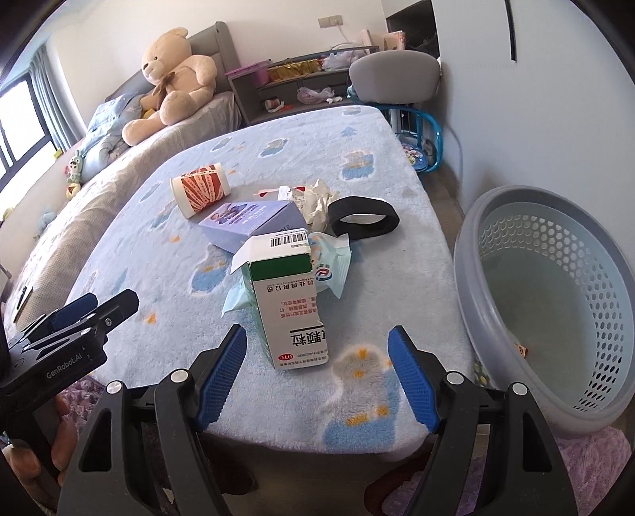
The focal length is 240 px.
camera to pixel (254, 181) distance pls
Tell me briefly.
The depth of pixel (254, 181) is 35.7 centimetres.
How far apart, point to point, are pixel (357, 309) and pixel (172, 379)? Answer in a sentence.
The actual distance between pixel (357, 309) and pixel (172, 379) is close to 14.2 centimetres.
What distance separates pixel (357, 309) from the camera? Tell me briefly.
Pixel (357, 309) lies at roughly 18.4 centimetres from the camera.
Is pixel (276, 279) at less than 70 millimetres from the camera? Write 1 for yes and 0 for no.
0
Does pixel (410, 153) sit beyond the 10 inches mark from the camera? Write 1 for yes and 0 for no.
1
